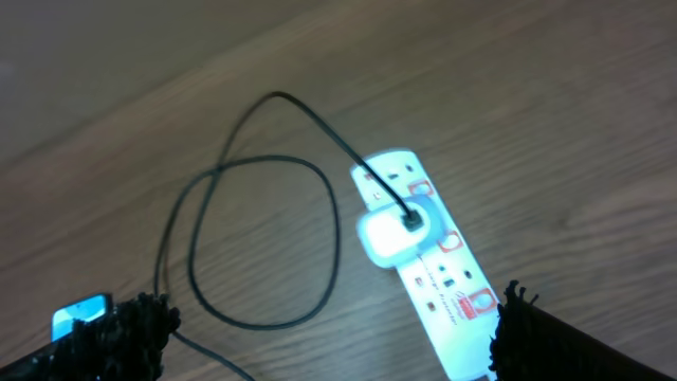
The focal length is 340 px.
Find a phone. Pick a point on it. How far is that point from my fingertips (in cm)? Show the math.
Where the fingertips would meet: at (334, 315), depth ≈ 9.5 cm
Phone: at (92, 307), depth ≈ 38.6 cm
Forward = object depth − fingertip depth = 38.6 − 9.5 = 29.1 cm
Right of the fingertips ≈ -27.6 cm
Down from the fingertips ≈ 10.0 cm
Total distance = √(forward² + right² + down²) = √(29.1² + (-27.6)² + 10.0²) = 41.3 cm
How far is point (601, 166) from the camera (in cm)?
31.3
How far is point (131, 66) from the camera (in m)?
0.45
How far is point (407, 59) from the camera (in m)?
0.40
